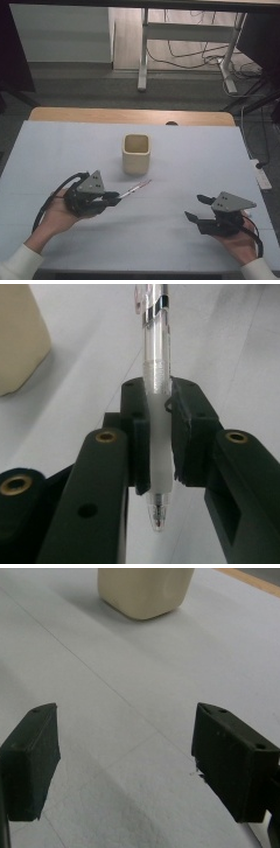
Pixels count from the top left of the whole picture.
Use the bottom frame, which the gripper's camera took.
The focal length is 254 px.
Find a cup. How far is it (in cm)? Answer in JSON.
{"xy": [145, 588], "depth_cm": 23.4}
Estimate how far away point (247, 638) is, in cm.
26.4
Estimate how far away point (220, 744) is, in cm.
8.5
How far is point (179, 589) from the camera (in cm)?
25.7
